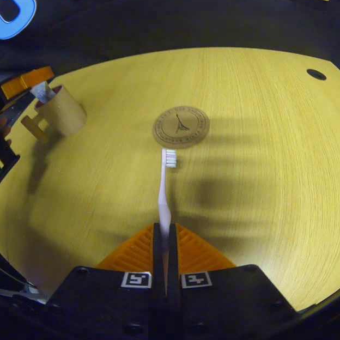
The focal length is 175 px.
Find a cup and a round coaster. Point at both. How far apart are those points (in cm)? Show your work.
Cup: at (61, 112), depth ≈ 30.9 cm
Round coaster: at (181, 126), depth ≈ 29.3 cm
Offset across the image ≈ 23.9 cm
Depth offset = 30.9 − 29.3 = 1.6 cm
Distance = √(offset across the image² + depth offset²) = √(23.9² + 1.6²) = 24.0 cm
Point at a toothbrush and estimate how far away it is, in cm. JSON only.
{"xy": [164, 211], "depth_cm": 15.1}
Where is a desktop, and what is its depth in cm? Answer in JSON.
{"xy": [299, 168], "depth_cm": 19.1}
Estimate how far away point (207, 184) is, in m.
0.226
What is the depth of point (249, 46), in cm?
36.9
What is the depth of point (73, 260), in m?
0.204
